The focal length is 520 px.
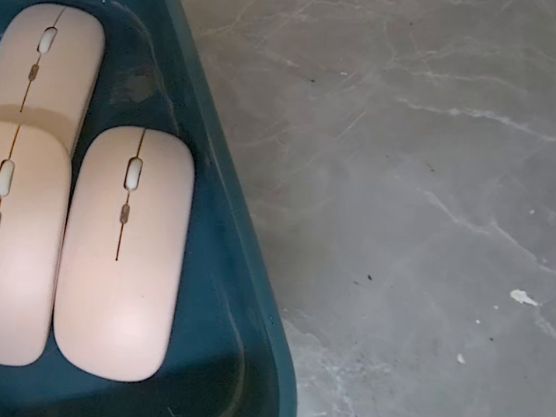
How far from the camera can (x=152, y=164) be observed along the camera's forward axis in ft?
0.787

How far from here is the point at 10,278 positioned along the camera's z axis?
0.216 m

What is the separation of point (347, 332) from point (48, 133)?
0.528ft

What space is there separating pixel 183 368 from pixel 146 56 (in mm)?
146

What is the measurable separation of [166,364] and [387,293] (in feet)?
0.346

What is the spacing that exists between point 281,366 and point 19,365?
13.0cm

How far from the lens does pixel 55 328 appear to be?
0.767ft

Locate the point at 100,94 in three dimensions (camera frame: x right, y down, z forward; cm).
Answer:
(-9.2, -5.6, 26.0)

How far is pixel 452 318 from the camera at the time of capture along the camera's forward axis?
27.5 cm

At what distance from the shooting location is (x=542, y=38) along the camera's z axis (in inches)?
11.55

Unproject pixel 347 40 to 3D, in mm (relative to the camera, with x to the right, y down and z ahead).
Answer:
(31, -80, 283)

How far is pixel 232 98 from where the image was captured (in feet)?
0.895

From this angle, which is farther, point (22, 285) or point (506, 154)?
point (506, 154)

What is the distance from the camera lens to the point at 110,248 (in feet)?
0.754

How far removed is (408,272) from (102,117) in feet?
0.524

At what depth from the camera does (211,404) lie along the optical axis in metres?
0.252

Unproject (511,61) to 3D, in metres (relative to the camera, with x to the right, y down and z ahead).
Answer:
(0.102, -0.066, 0.290)

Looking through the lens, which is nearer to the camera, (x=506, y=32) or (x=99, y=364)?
(x=99, y=364)

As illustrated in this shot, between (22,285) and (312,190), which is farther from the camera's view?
(312,190)

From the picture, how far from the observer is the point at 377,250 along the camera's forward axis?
27.4 cm

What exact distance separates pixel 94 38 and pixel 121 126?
4.5 cm
